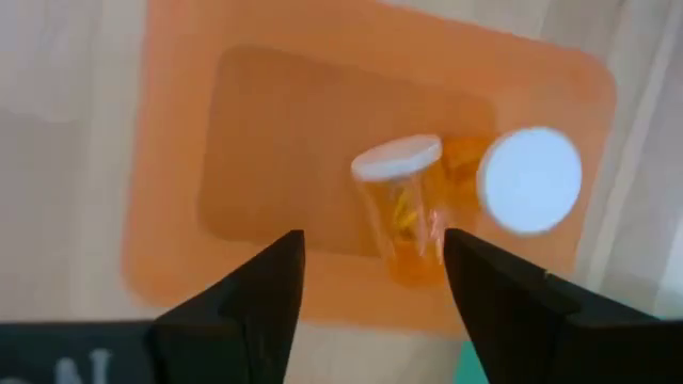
How far away does the spot at pixel (578, 24) sit from the point where this was shot? (Unit: cm)

21cm

Compared with the spot at pixel (503, 313), is the spot at pixel (629, 172) farther from the camera? Return a boolean.

true

Any idea how far the spot at pixel (503, 313) is from the spot at pixel (578, 24)? (Unit: cm)

21cm

Find which of the spot at pixel (86, 139) and the spot at pixel (677, 191) lies farther from the camera.

the spot at pixel (677, 191)

Depth estimate for the spot at pixel (638, 144), please. (Unit: cm)

22cm

